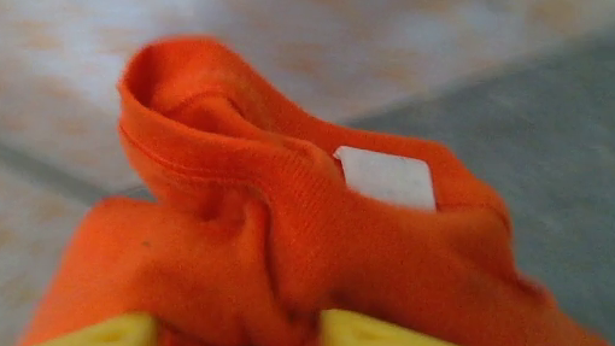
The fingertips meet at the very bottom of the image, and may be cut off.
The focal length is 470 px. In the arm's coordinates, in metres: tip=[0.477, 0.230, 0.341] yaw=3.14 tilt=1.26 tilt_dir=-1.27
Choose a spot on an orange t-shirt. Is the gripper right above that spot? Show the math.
Orange t-shirt: at (255, 240)
Going straight down, the gripper lands at: (241, 332)
Error right in the picture ~ 0.007 m
Error up in the picture ~ 0.016 m
Picture right, in the arm's axes = (cos(yaw), sin(yaw)) = (cos(3.14), sin(3.14)) = (-1.000, 0.002)
Picture up, in the arm's axes = (-sin(yaw), cos(yaw)) = (-0.002, -1.000)
Move = error right * picture right + error up * picture up = 0.007 * (-1.000, 0.002) + 0.016 * (-0.002, -1.000) = (-0.007, -0.016) m
Goal = tip + move = (0.477, 0.230) + (-0.007, -0.016) = (0.470, 0.214) m
Length of the move = sqrt((-0.007)**2 + (-0.016)**2) = 0.017 m
Lined up (within 0.02 m)? 0.017 < 0.02, so yes
